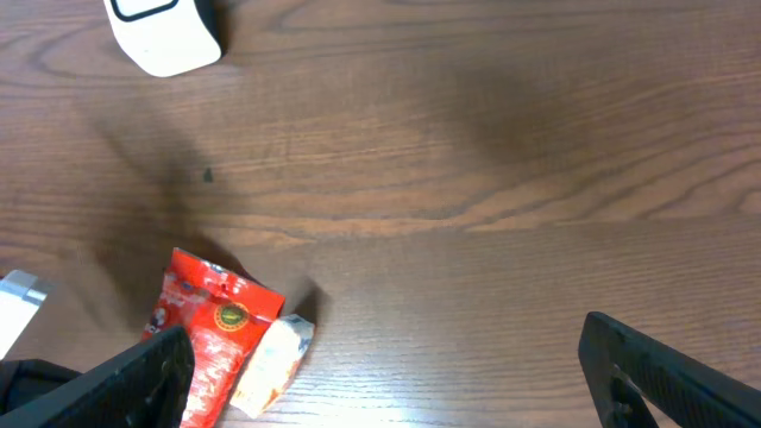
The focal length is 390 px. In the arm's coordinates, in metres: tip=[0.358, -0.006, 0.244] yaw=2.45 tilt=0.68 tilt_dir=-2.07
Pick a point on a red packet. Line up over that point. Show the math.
Red packet: at (226, 308)
Spot straight below the gripper: (423, 320)
Error right in the image ≈ -0.173 m
Error up in the image ≈ 0.008 m
Image right, in the arm's axes = (cos(yaw), sin(yaw)) = (cos(2.45), sin(2.45)) = (-0.770, 0.638)
Image up, in the arm's axes = (-sin(yaw), cos(yaw)) = (-0.638, -0.770)
Move = error right × image right + error up × image up = -0.173 × (-0.770, 0.638) + 0.008 × (-0.638, -0.770) = (0.128, -0.117) m
Target = tip + move = (0.358, -0.006) + (0.128, -0.117) = (0.486, -0.123) m
Length of the move = √(0.128² + (-0.117)²) = 0.173 m
Lined up to begin with (within 0.02 m)? 0.173 ≥ 0.02, so no
